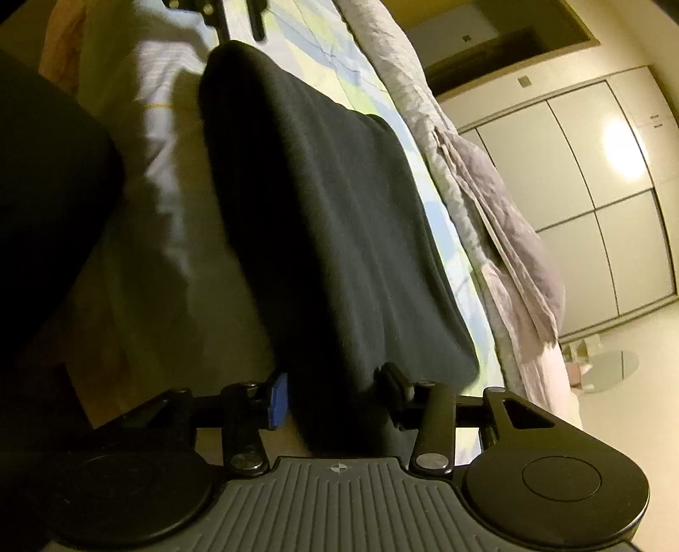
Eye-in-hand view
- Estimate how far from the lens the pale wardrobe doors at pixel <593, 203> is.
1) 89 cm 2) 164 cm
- 2
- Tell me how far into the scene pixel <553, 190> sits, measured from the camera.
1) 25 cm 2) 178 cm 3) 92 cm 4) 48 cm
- 2
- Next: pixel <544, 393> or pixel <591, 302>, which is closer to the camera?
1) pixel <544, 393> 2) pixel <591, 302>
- 1
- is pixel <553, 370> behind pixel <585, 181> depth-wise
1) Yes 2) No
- 2
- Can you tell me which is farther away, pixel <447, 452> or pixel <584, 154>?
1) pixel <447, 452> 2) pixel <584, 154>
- 2
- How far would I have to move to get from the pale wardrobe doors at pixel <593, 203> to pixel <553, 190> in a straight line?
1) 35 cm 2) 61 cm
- 1
